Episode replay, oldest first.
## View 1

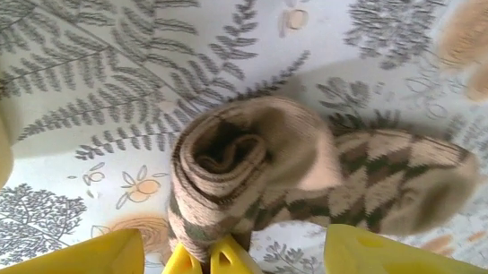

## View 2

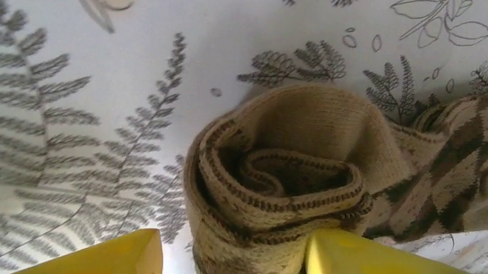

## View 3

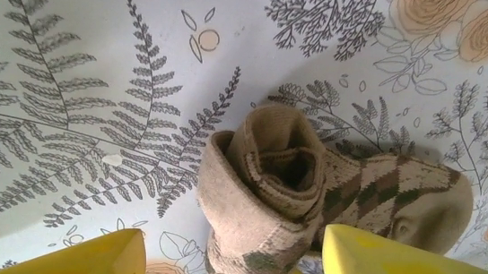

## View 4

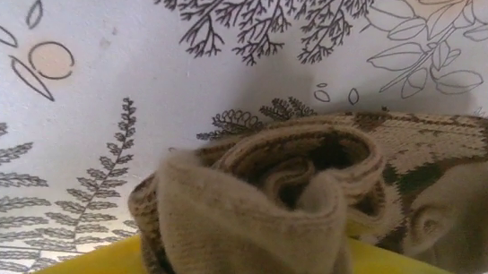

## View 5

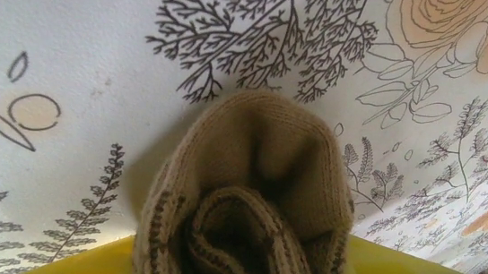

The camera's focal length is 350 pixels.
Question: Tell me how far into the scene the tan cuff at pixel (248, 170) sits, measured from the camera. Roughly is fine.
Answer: 8 cm.

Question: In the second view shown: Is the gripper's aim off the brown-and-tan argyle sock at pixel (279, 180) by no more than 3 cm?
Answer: yes

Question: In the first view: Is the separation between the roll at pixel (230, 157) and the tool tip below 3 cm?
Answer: no

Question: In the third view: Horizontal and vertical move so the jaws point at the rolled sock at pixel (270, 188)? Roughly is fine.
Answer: 1 cm right and 0 cm up in the tool frame.

